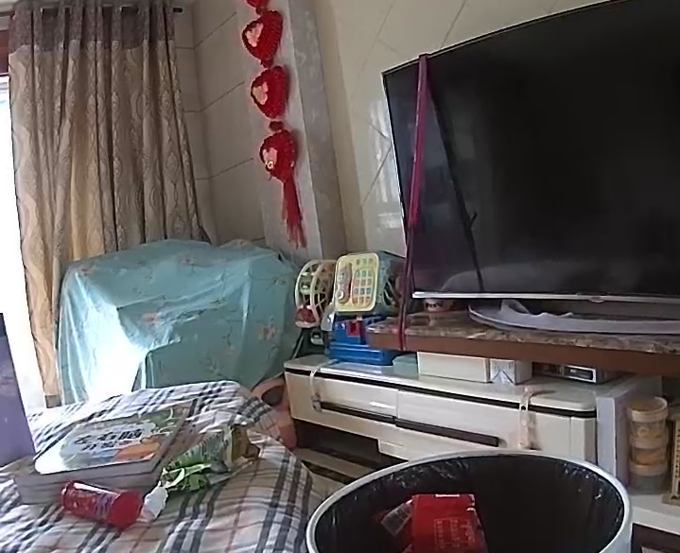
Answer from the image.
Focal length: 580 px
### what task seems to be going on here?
probably tidying up and throwing away trash

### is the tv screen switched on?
no, the tv screen is dark.

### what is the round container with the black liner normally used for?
it's normally used for holding trash.

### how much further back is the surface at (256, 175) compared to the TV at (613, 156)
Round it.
5 feet

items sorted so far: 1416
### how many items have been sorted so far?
1416 items have been sorted so far.

